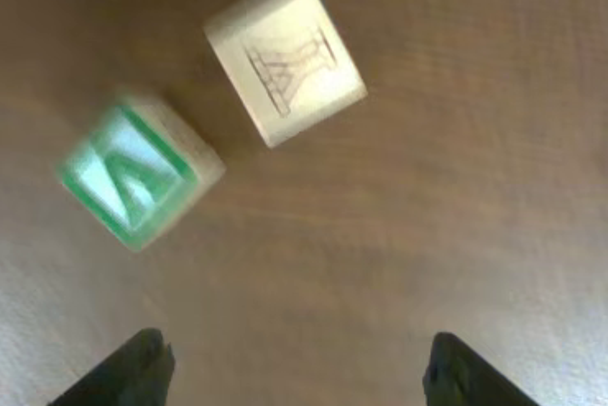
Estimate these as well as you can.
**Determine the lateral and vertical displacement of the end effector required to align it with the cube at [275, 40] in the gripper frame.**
left 5 millimetres / up 43 millimetres

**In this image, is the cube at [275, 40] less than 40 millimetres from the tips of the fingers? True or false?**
false

